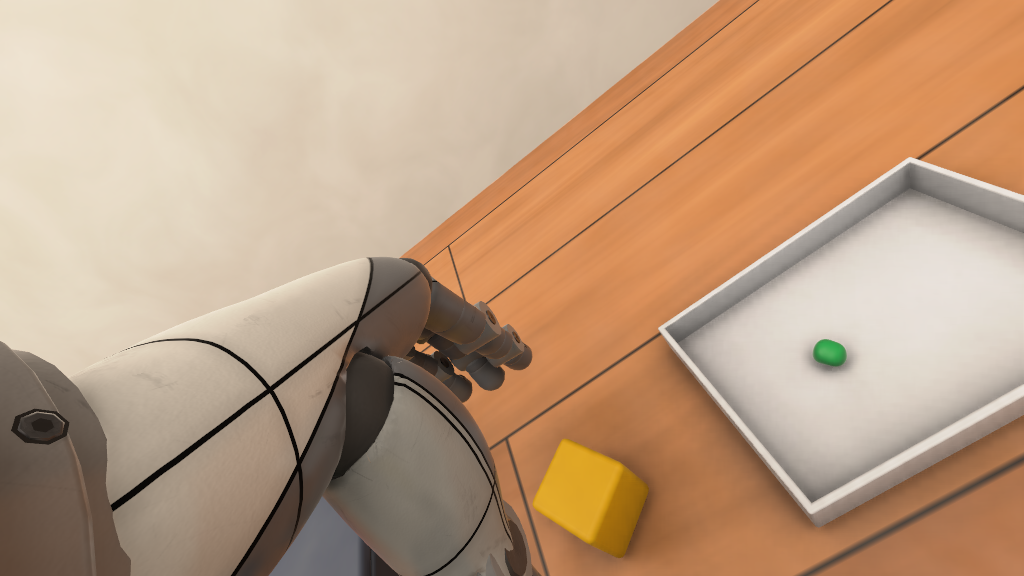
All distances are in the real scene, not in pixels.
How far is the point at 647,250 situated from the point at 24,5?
1731 millimetres

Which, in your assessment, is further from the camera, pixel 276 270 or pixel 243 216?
pixel 276 270

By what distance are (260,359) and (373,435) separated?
0.025 meters

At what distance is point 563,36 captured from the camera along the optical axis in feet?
4.909

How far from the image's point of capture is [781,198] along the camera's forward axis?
0.253m

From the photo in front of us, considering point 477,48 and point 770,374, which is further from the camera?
point 477,48

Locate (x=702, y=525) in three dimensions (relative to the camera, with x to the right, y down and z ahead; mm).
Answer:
(79, 99, 181)

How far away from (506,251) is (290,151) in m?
1.395

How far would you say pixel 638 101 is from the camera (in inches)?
15.95

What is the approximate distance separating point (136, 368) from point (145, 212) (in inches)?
73.35

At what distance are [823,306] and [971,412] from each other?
6.3 cm

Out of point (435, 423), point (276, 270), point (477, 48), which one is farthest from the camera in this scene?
point (276, 270)

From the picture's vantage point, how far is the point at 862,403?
17.2 centimetres

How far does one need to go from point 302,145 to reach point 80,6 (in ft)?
1.964

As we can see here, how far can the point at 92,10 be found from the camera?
1155 millimetres

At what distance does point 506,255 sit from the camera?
37.9 cm

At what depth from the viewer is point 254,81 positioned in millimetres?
1338

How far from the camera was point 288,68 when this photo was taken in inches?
52.81

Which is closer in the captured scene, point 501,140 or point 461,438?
point 461,438

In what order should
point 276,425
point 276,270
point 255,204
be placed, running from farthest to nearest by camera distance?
point 276,270, point 255,204, point 276,425

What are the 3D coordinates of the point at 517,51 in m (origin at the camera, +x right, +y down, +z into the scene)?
(0.019, -0.811, 1.485)

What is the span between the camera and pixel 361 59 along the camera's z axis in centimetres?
137.9

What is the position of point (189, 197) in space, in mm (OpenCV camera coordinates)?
(-1099, -308, 1475)
